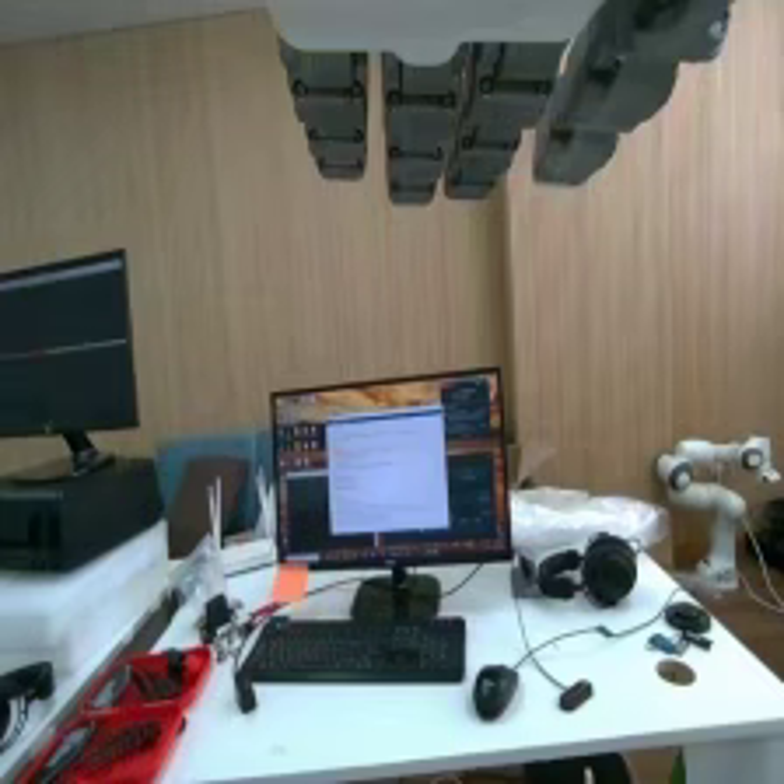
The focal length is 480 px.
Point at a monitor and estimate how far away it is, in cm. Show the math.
Location: (407, 470)
Opposite edges: (279, 502), (506, 489)
Size in pixels = √((506 − 279)² + (502 − 489)²) = 227 px
Real size ≈ 51.0 cm
Depth = focal length × real size / size in pixels = 480 × 51.0 / 227 = 107.8 cm
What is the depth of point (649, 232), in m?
2.434
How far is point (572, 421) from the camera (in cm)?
247.7
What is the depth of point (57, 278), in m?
1.156
